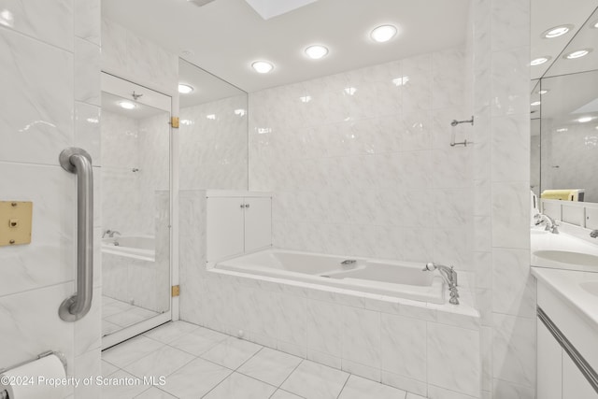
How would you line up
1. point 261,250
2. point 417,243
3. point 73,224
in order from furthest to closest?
point 261,250 → point 417,243 → point 73,224

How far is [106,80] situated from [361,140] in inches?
86.8

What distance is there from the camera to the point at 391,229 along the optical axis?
2582 millimetres

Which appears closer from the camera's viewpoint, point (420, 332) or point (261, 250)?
point (420, 332)

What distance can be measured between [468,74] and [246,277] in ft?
7.41

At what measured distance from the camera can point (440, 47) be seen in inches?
92.2

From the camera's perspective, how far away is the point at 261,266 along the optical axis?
2543mm

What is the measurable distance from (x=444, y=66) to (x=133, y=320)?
135 inches

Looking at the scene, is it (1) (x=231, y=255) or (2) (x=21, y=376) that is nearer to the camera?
(2) (x=21, y=376)

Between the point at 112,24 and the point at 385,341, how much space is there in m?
2.94

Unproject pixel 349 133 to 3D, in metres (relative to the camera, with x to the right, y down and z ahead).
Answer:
(0.52, -0.68, 2.77)

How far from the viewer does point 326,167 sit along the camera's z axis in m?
2.89

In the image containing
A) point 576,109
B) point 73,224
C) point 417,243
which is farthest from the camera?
point 417,243

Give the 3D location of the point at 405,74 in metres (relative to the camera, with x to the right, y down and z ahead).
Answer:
(1.00, -1.17, 2.52)

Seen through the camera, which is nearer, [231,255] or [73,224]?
[73,224]

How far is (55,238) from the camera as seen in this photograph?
2.15 ft

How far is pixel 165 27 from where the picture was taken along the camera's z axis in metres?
2.09

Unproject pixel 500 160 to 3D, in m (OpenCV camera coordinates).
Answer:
(1.12, -0.22, 1.50)

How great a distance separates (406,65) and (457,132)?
2.59ft

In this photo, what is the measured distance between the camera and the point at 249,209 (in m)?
2.86

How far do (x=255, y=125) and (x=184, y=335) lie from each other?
237 centimetres

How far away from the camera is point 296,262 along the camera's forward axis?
9.54 feet

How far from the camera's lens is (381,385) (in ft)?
5.40
